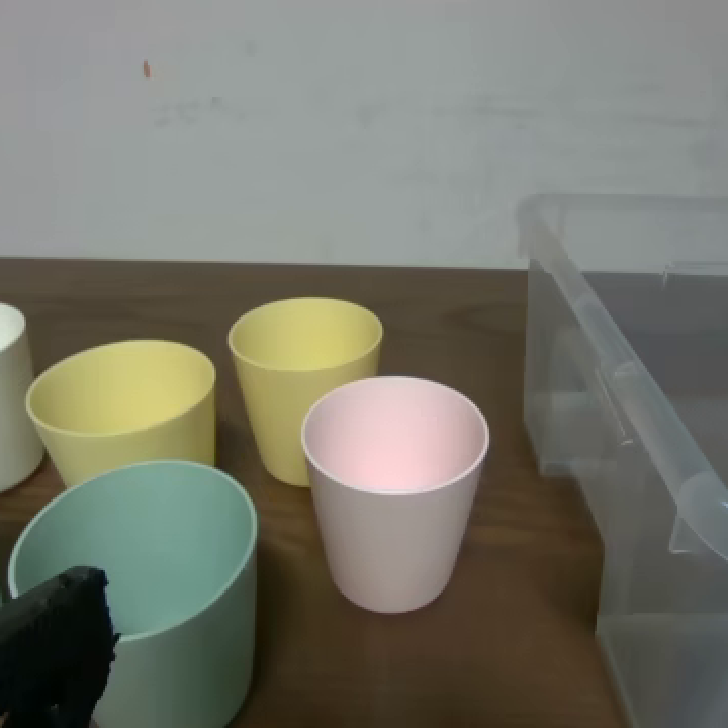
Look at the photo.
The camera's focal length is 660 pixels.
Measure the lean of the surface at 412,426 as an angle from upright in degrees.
7
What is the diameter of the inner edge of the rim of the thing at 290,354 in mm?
70
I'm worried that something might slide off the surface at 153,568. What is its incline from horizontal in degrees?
85
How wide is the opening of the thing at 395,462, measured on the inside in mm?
71
